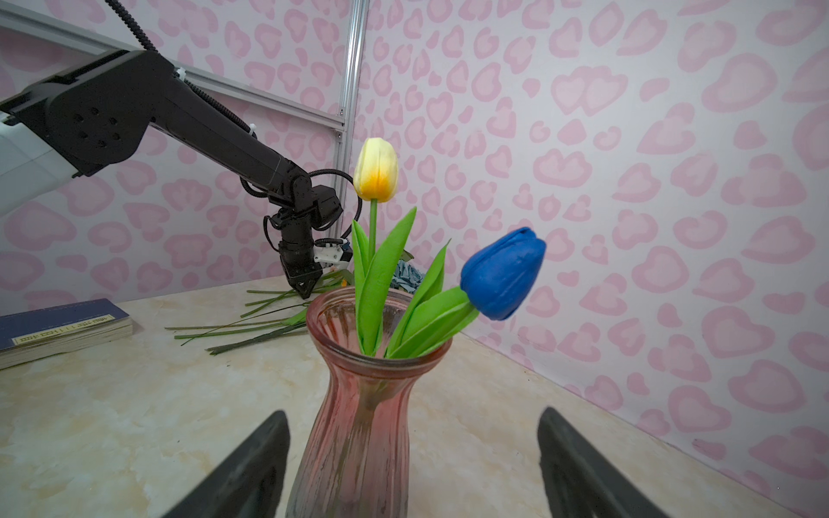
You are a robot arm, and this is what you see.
**Question:** Which way would a fan aimed from the vase at the blue tulip at pixel column 499, row 272 push the air, left or right as seen by the camera?
**Answer:** right

**Question:** Adding atmospheric haze in post, where far objects fade toward gray, which of the blue book or the vase would keep more of its original color?
**Answer:** the vase

**Question:** Suppose a laser rangefinder on the camera measures both. Which reflection returns sooner, the blue tulip at pixel column 499, row 272 or the blue book?
**Answer:** the blue tulip

**Question:** If a plate must go to the right of both the blue tulip at pixel column 499, row 272 and the blue book in the image, which one must it go beside, the blue tulip at pixel column 499, row 272 or the blue book?
**Answer:** the blue tulip

**Question:** If someone pokes the right side of the yellow tulip at pixel column 375, row 171 from the camera's perspective, does it slide farther or closer with respect to the blue book?
**Answer:** closer

**Question:** Moving at the same steady speed straight from the camera, which could the gripper reach first, the yellow tulip at pixel column 375, row 171 or the blue tulip at pixel column 499, row 272?
**Answer:** the blue tulip

